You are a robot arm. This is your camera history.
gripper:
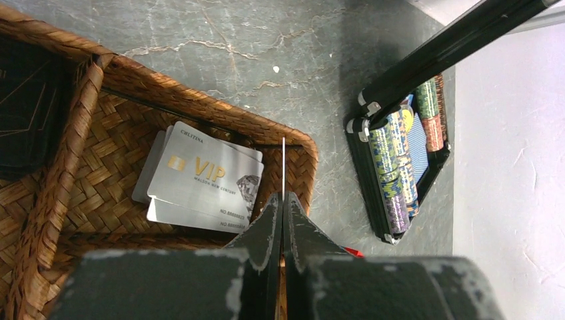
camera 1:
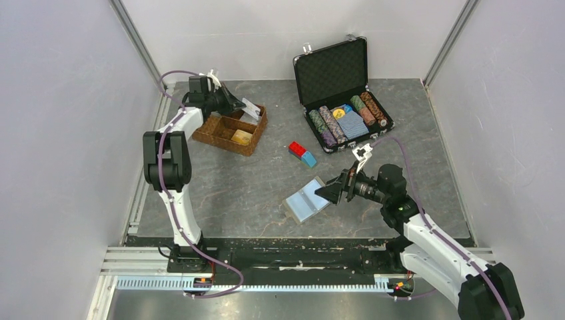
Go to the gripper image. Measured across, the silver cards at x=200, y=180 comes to 3.5 inches.
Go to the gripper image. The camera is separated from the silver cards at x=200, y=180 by 8.2 inches.
